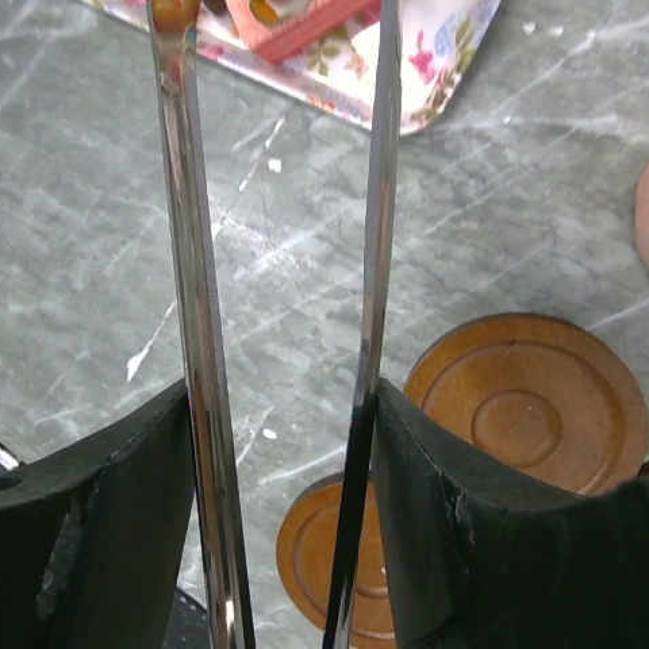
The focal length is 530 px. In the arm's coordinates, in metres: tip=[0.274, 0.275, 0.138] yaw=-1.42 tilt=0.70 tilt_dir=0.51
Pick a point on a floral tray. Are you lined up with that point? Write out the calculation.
Floral tray: pixel (330, 75)
Going straight down, the gripper lands at: (364, 305)
Error right in the image ≈ -0.016 m
Error up in the image ≈ 0.106 m
Image right, in the arm's axes = (cos(yaw), sin(yaw)) = (cos(-1.42), sin(-1.42)) = (0.150, -0.989)
Image up, in the arm's axes = (-sin(yaw), cos(yaw)) = (0.989, 0.150)
Move = error right × image right + error up × image up = -0.016 × (0.150, -0.989) + 0.106 × (0.989, 0.150) = (0.102, 0.032) m
New position = tip + move = (0.274, 0.275) + (0.102, 0.032) = (0.376, 0.307) m
Length of the move = √(0.102² + 0.032²) = 0.107 m
Lined up (within 0.02 m)? 0.107 ≥ 0.02, so no
